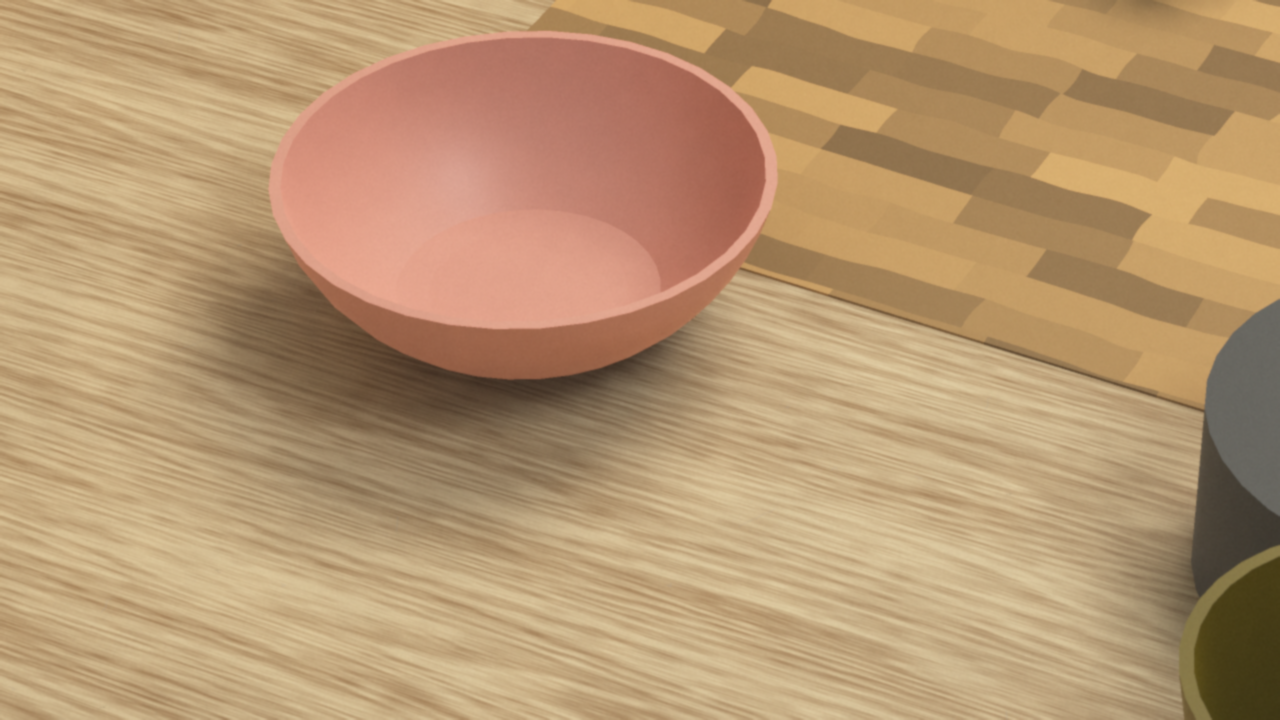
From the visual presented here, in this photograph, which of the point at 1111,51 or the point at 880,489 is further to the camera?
the point at 1111,51

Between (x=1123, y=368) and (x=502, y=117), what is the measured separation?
181 mm

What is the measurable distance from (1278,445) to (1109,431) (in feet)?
0.29

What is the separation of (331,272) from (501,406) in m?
0.06

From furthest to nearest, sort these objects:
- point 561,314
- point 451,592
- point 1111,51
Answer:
point 1111,51
point 561,314
point 451,592

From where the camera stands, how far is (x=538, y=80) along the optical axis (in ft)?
3.59

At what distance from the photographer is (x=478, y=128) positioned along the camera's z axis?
3.593 ft

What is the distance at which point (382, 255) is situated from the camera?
42.19 inches

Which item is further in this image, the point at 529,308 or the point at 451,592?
the point at 529,308

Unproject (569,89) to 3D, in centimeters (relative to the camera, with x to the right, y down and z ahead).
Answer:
(-1.9, -7.2, 109.4)

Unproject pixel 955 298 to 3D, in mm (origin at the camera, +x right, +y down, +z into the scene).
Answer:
(82, -16, 1067)

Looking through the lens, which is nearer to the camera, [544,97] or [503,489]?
[503,489]

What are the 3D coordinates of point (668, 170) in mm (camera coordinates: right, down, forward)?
(8, -50, 1083)

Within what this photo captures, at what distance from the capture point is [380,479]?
3.329 ft

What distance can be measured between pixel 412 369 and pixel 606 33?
0.521ft

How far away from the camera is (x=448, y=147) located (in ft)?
3.58

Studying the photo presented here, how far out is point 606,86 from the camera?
109.2cm

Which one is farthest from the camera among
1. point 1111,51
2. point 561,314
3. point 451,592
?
point 1111,51

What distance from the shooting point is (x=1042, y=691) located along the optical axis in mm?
951

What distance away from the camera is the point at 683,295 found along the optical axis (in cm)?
100.5

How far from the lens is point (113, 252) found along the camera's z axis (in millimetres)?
1090

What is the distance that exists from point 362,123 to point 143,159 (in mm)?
77

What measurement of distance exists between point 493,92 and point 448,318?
11.6cm
